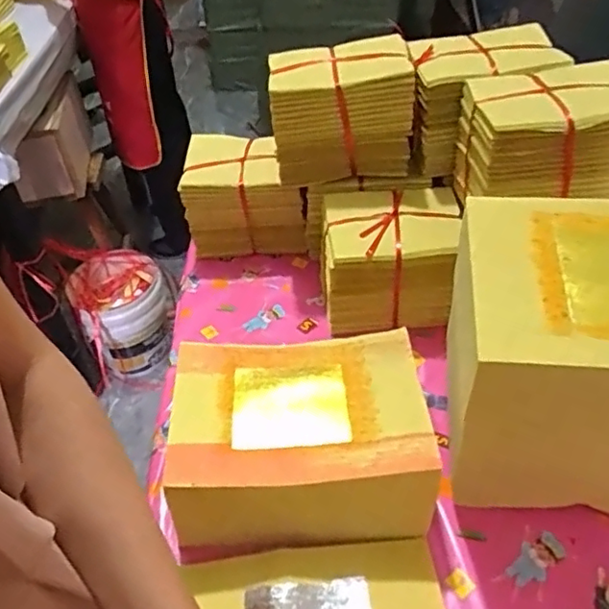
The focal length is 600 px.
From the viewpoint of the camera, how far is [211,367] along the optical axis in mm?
604

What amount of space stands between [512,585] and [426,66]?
0.538 meters

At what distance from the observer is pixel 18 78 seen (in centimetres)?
135.8

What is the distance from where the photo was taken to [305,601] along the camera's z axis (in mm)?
536

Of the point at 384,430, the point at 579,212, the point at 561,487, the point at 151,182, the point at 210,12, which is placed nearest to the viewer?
the point at 579,212

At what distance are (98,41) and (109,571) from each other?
1570 mm

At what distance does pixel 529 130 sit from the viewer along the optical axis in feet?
1.909

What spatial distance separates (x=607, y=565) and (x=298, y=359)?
32.2 centimetres

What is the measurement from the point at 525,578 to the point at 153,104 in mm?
1505

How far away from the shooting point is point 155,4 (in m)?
1.585

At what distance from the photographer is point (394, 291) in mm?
698

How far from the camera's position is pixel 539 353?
40.9 cm

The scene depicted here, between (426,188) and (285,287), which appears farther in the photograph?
(285,287)

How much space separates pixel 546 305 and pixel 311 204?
401mm

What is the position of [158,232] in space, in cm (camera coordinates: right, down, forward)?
(-47.0, -23.2, 191.8)

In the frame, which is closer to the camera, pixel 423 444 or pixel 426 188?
pixel 423 444

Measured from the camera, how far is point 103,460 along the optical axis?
0.342 metres

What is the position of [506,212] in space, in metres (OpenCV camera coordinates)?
(0.164, -0.075, 0.498)

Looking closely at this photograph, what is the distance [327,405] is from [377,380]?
0.183 ft

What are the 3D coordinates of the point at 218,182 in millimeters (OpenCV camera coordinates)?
(-114, -161, 785)

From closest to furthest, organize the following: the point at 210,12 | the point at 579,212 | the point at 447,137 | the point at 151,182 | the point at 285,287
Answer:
1. the point at 579,212
2. the point at 447,137
3. the point at 285,287
4. the point at 151,182
5. the point at 210,12

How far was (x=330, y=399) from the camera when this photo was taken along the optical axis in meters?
0.576

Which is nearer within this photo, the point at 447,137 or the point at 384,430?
the point at 384,430
